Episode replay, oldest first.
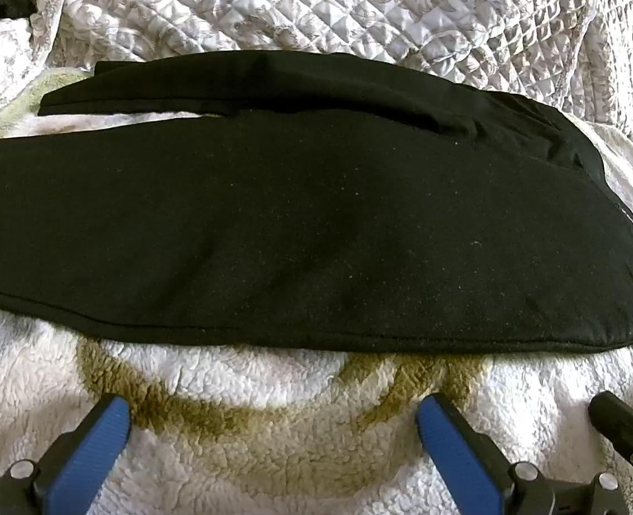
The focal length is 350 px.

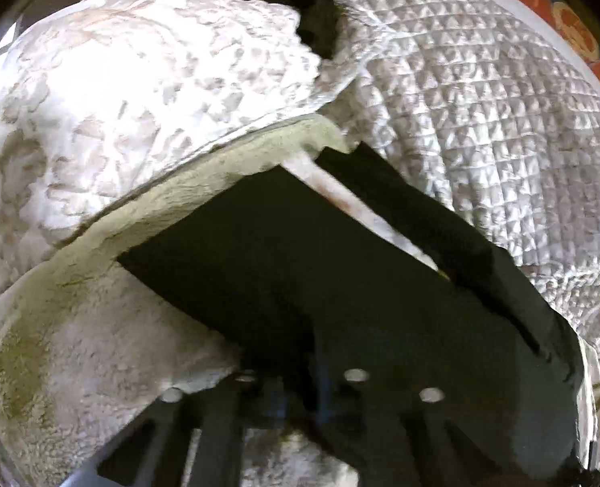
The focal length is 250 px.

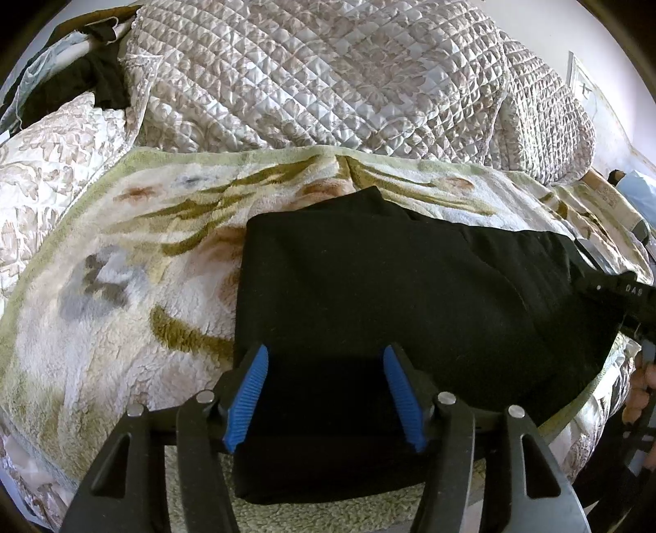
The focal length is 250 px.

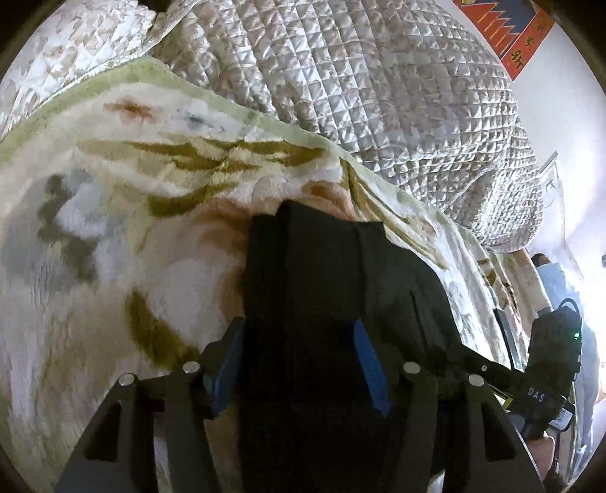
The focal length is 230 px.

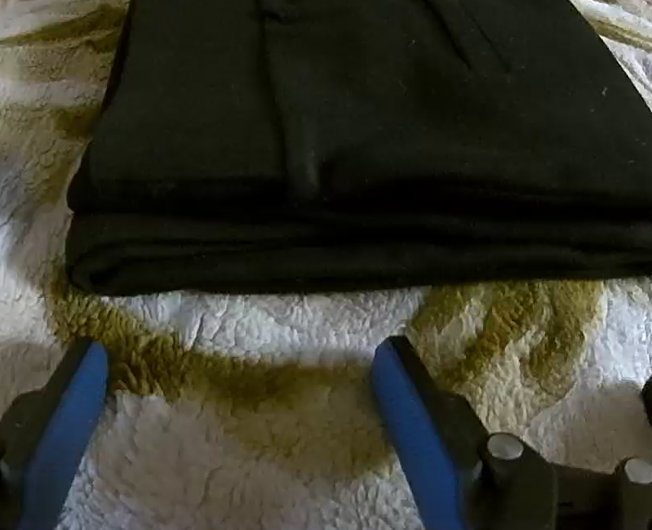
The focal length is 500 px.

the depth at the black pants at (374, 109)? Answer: 13.4 cm
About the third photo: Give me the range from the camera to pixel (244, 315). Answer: 13.9 cm
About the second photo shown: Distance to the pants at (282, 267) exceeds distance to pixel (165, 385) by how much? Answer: 5.9 cm
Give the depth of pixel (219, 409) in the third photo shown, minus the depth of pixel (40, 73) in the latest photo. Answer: -10.1 cm
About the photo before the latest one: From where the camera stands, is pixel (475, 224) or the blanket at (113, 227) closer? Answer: the blanket at (113, 227)
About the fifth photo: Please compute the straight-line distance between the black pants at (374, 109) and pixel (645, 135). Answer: 10.1 cm
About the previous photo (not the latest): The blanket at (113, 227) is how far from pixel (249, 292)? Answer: 9.3 cm
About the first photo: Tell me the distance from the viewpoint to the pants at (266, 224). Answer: 15.4 cm
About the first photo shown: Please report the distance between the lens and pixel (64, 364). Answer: 10.0 cm
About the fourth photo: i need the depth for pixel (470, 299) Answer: 34.9 cm
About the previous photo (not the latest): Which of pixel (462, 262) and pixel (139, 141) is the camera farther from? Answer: pixel (462, 262)
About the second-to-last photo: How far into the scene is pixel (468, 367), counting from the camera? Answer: 14.1 cm
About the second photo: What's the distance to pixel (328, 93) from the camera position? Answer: 31.7 cm
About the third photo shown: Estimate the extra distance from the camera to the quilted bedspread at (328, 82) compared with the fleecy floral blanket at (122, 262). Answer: 20.9 cm
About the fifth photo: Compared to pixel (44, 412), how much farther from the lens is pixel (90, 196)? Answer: 4.2 cm
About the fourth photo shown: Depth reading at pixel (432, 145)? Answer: 40.1 cm
